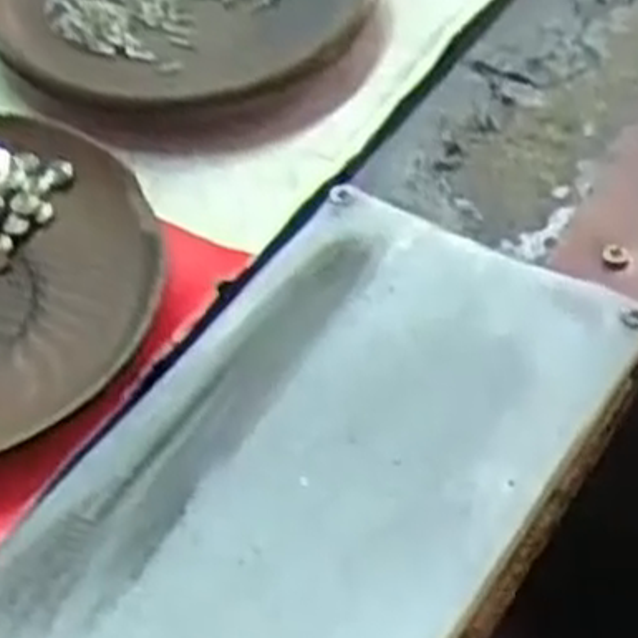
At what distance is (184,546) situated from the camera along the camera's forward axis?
10.86 inches

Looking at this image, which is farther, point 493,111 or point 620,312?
point 493,111

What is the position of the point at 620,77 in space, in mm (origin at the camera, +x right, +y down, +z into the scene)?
(91, -73, 389)

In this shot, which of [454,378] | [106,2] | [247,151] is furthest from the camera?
[106,2]

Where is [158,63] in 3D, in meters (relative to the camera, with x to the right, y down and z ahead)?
(-0.047, -0.075, 0.388)

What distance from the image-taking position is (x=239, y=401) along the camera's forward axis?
0.984 feet

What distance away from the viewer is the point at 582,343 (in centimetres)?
30.9

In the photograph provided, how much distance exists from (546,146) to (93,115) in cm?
12.8

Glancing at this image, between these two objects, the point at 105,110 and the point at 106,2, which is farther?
the point at 106,2

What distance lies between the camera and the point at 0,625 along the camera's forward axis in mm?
266

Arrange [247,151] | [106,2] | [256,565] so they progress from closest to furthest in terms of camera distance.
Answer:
[256,565]
[247,151]
[106,2]

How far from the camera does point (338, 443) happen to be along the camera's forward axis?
0.960ft

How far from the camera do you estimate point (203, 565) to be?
27.2 cm

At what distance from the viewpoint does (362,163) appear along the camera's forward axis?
36.4 cm

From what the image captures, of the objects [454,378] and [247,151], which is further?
[247,151]

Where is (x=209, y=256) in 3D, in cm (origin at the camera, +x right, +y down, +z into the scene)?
(-2.9, -1.6, 34.5)

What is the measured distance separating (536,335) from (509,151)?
0.250 feet

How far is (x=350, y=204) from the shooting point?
0.343 meters

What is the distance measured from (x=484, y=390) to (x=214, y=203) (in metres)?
0.103

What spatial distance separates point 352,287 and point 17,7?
14.7cm

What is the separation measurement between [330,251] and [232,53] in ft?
0.311

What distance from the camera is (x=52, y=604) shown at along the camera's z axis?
10.54 inches

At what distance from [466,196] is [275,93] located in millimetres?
62
